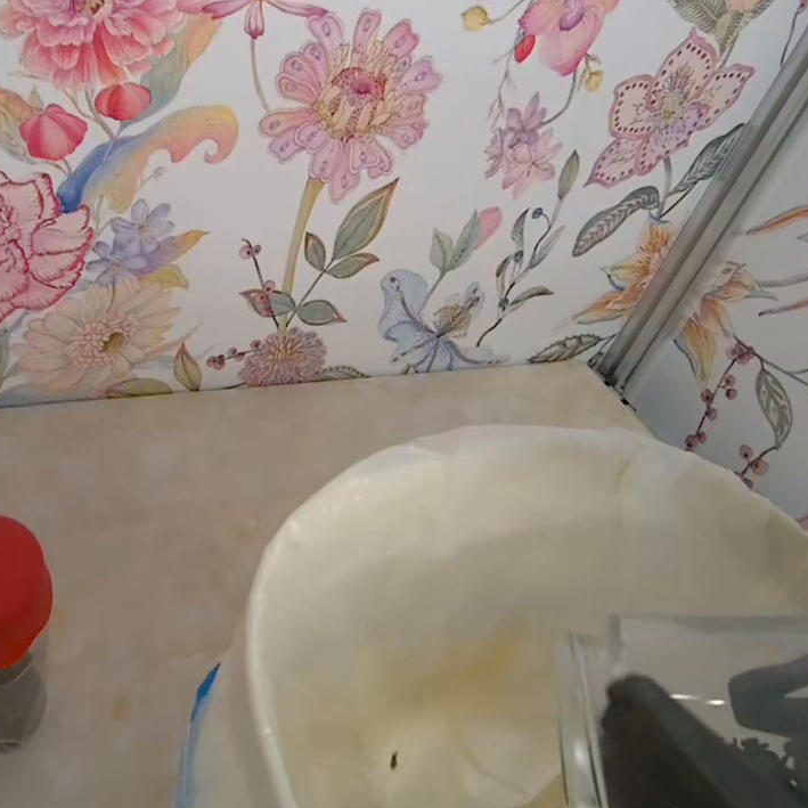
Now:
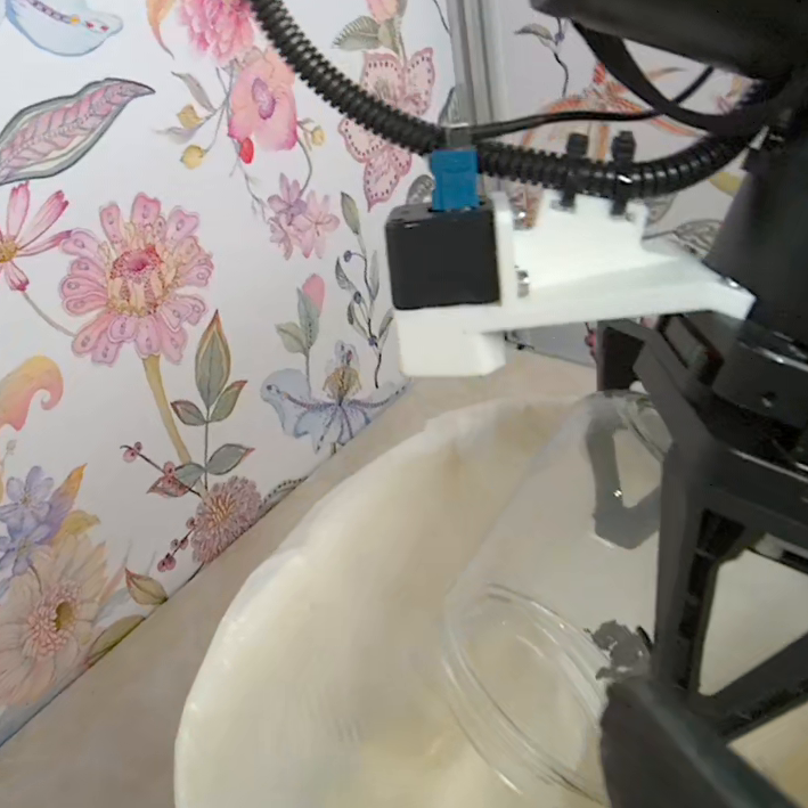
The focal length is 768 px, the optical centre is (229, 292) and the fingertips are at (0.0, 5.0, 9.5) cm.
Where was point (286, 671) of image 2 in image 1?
[364, 547]
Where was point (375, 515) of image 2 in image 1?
[514, 474]
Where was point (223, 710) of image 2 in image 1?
[311, 544]
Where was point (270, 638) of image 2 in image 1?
[374, 512]
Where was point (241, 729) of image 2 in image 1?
[308, 568]
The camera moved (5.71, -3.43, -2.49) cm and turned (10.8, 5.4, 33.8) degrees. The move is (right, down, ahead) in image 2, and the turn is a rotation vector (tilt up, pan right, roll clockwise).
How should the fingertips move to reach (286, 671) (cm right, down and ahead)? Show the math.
Same point in image 1: (364, 547)
Lens distortion: small
With the camera's turn undone = (364, 547) rotated by (-10.8, -5.4, -33.8) degrees = (468, 597)
Shift in x = 468 - 286 = 182 px
Pixels from centre = 468 - 229 = 239 px
Depth = (focal length · move right - pixels from centre · move ahead) / shift = (768 · 5.71 - 239 · (-2.49)) / 182 = (4385.28 - (-595.11)) / 182 = 4980.39 / 182 = 27.4 cm
Right of the camera ≈ 2.0 cm
Down from the camera ≈ 12.7 cm
Offset = (right, down, depth) - fingertips = (2.0, 12.7, 27.4) - (0.0, 5.0, 9.5) = (2.0, 7.7, 17.9) cm
Between the fingers? no
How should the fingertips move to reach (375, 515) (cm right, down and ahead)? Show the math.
Same point in image 1: (514, 474)
Lens distortion: small
With the camera's turn undone = (514, 474) rotated by (-10.8, -5.4, -33.8) degrees = (542, 442)
Shift in x = 542 - 375 = 167 px
Pixels from centre = 542 - 229 = 313 px
Depth = (focal length · move right - pixels from centre · move ahead) / shift = (768 · 5.71 - 313 · (-2.49)) / 167 = (4385.28 - (-779.37)) / 167 = 5164.65 / 167 = 30.9 cm
Right of the camera ≈ 5.9 cm
Down from the camera ≈ 8.4 cm
Offset = (right, down, depth) - fingertips = (5.9, 8.4, 30.9) - (0.0, 5.0, 9.5) = (5.9, 3.4, 21.4) cm
Between the fingers? no
